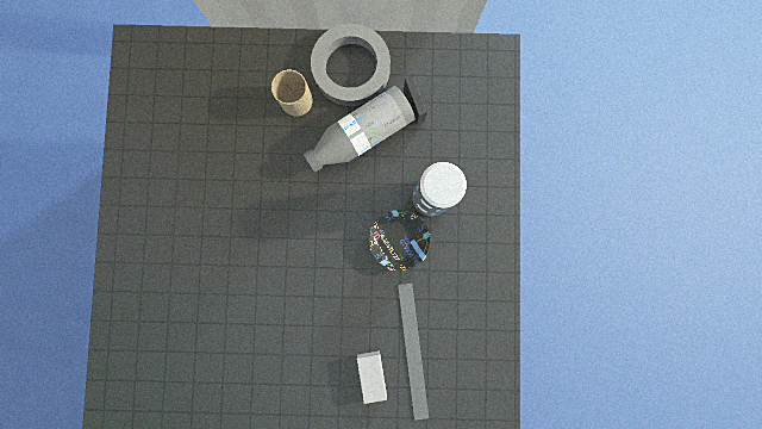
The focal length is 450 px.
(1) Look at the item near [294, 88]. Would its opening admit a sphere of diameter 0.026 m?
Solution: yes
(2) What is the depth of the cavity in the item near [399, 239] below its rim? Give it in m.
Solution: 0.017 m
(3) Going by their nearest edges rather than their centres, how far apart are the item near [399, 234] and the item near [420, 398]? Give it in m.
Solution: 0.026 m
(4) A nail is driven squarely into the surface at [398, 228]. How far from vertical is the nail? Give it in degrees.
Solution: 0 deg
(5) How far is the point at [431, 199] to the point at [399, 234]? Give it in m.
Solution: 0.137 m
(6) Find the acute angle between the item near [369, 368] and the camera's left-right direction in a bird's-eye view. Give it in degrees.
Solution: 80 deg
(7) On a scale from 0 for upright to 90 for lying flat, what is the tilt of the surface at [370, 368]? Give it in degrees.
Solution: 90 deg
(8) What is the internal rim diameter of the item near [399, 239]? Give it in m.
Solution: 0.083 m
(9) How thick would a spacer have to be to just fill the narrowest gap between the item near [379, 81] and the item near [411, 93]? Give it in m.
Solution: 0.027 m
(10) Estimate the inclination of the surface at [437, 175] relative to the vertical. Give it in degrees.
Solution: 90 deg
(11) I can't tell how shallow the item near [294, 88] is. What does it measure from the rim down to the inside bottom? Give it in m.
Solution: 0.047 m
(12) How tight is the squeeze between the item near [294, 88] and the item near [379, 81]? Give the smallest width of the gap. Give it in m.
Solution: 0.013 m
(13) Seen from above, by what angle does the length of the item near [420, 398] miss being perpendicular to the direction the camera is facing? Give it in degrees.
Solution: 83 deg
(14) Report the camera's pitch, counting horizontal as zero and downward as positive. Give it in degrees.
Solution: 85 deg
